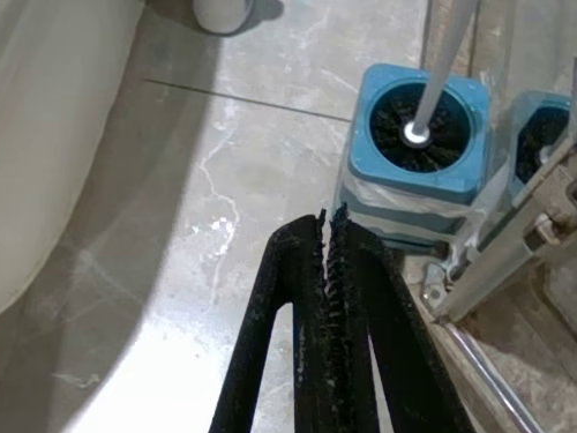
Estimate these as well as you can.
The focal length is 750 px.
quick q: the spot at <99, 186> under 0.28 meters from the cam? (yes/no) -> No
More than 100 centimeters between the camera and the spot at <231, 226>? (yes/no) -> No
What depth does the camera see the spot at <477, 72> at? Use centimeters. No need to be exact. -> Approximately 68 centimeters.
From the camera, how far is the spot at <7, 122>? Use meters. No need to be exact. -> Roughly 0.48 meters from the viewpoint.
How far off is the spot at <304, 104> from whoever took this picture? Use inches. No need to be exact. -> 28 inches or so.
